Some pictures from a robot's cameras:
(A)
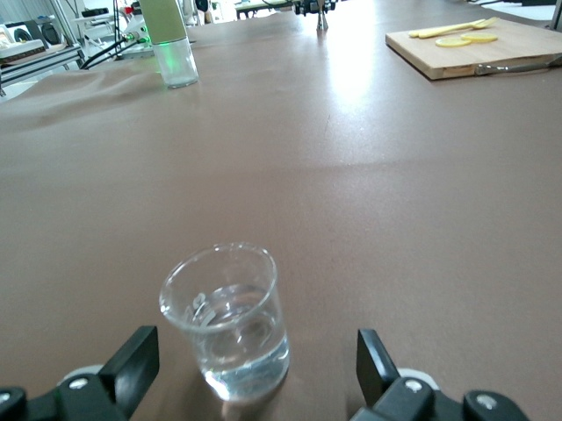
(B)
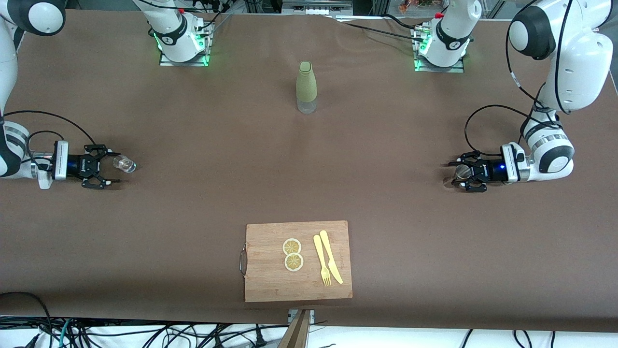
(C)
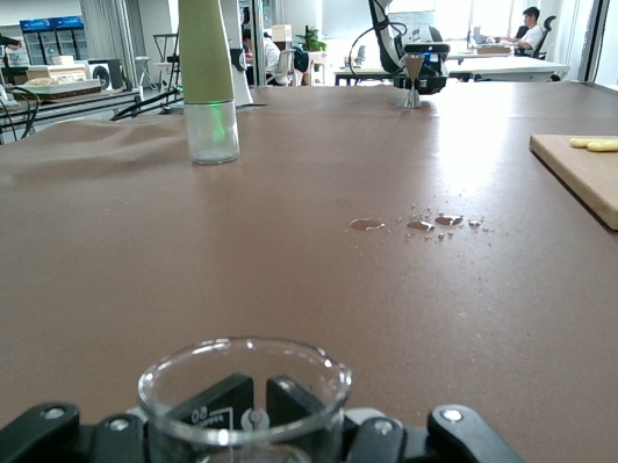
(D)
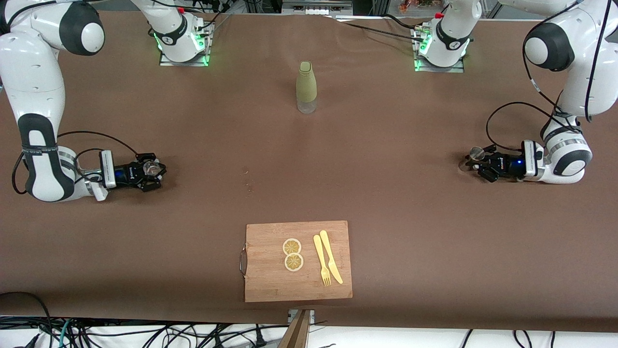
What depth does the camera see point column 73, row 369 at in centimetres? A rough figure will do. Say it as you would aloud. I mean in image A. eighteen centimetres
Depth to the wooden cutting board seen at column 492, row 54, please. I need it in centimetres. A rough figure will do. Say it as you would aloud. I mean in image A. fifty-one centimetres
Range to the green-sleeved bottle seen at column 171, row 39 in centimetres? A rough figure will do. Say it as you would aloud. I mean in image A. sixty-four centimetres
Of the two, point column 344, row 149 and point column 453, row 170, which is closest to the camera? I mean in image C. point column 453, row 170
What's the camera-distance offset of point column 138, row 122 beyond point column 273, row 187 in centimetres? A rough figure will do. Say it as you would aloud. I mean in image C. forty-eight centimetres
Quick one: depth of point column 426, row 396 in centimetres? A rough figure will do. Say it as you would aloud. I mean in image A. ten centimetres
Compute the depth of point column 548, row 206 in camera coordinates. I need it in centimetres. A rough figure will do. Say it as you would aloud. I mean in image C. forty-three centimetres
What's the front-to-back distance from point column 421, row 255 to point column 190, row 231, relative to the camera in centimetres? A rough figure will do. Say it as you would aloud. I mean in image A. five centimetres
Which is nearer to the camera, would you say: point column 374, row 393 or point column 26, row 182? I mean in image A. point column 374, row 393
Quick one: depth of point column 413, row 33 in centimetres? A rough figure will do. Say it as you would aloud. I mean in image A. sixty-eight centimetres
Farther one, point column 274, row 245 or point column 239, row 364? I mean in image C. point column 274, row 245
